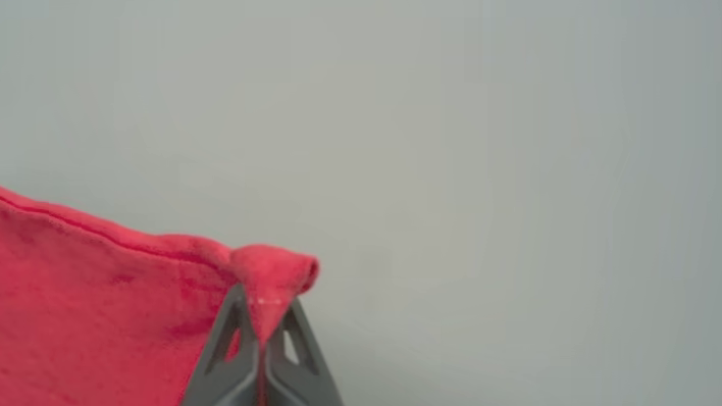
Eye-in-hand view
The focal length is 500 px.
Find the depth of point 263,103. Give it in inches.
Estimated at 20.6 inches.

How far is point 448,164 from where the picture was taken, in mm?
Somewhere near 497 millimeters.

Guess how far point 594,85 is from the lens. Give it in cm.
Somewhere near 44.5 centimeters.

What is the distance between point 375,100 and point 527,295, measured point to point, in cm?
They're about 23.6 centimeters apart.

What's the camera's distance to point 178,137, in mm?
About 571 millimeters.

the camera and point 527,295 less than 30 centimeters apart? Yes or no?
no

